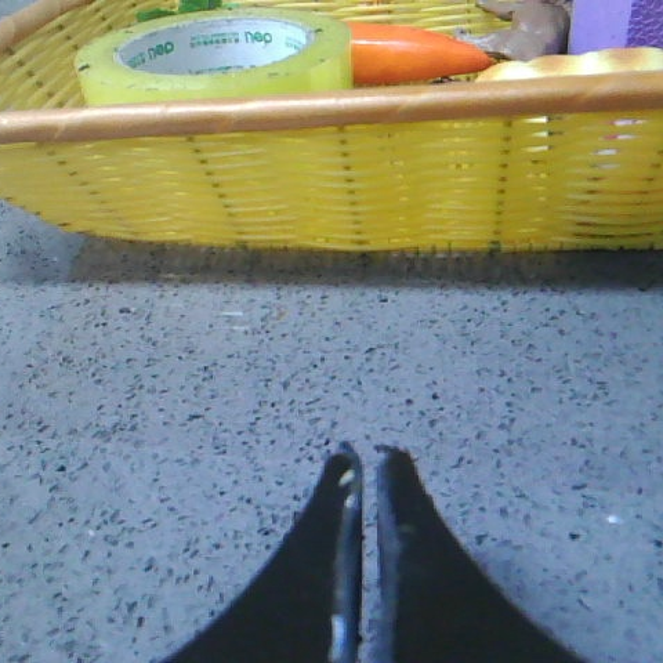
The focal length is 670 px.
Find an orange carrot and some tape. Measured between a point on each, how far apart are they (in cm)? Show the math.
Orange carrot: pixel (390, 54), depth ~ 34.3 cm
Tape: pixel (224, 51), depth ~ 31.3 cm
Difference in the image plane ~ 7.8 cm
Depth difference = 34.3 - 31.3 = 3.0 cm
Straight-line distance = sqrt(difference in the image plane**2 + depth difference**2) = sqrt(7.8**2 + 3.0**2) = 8.4 cm
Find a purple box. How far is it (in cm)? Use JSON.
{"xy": [605, 24], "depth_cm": 31.1}
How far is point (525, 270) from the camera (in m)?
0.236
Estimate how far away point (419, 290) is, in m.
0.231
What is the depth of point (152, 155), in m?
0.202
